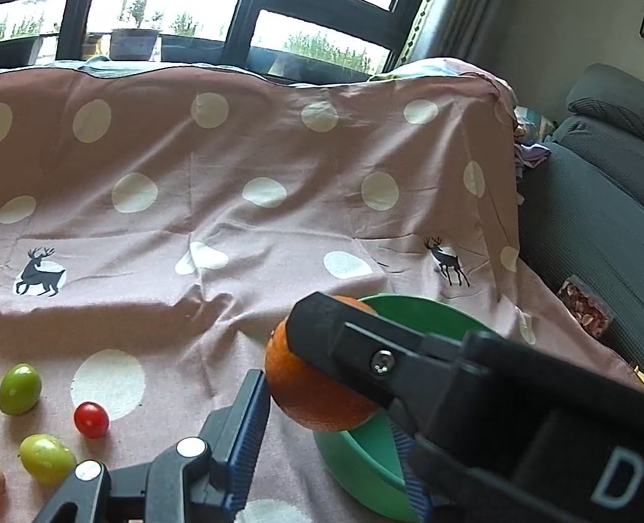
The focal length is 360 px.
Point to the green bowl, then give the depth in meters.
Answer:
[372,469], 0.167 meters

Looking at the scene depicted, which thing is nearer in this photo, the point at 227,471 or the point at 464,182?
the point at 227,471

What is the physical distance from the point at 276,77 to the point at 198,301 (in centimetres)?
119.5

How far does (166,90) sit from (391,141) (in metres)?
0.40

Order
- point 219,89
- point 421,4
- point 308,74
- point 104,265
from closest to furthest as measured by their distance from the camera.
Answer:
point 104,265
point 219,89
point 421,4
point 308,74

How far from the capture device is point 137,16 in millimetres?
895

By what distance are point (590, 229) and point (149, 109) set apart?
0.87m

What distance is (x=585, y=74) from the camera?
0.77 m

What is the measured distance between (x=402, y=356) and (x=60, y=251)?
17.08 inches

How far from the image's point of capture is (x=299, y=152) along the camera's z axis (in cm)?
59.3

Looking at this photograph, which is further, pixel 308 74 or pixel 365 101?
pixel 308 74

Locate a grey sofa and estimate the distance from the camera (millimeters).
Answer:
(622, 235), 566 millimeters

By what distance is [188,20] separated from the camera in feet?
3.22

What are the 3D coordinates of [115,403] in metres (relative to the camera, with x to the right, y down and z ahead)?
(-0.164, 0.108, 0.231)

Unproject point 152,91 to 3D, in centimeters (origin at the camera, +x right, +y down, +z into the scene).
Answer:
(-27.5, -28.1, 49.1)

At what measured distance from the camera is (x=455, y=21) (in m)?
0.99

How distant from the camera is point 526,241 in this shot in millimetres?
675

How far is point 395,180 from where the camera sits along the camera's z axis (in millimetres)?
608

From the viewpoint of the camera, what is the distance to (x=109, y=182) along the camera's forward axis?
0.44m
